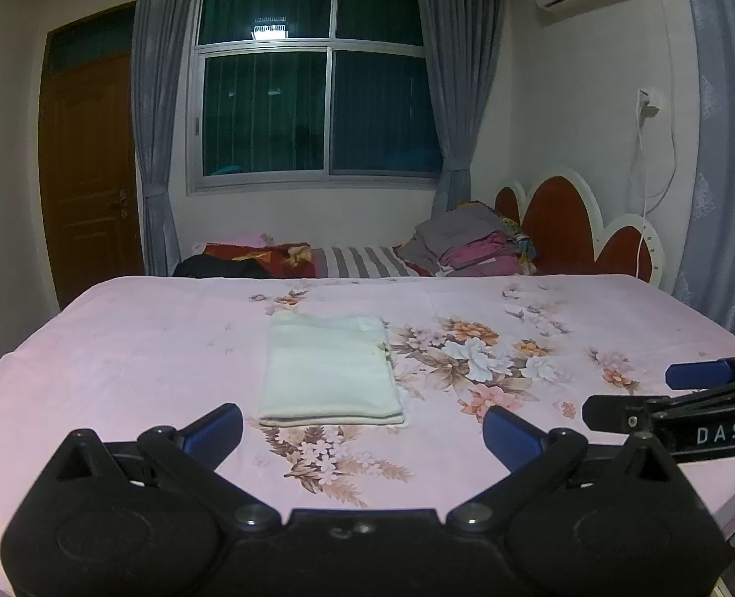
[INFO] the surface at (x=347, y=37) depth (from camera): 1.92m
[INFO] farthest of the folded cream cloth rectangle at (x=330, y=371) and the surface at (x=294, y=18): the surface at (x=294, y=18)
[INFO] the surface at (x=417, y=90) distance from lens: 2.12m
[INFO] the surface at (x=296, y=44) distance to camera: 1.89m
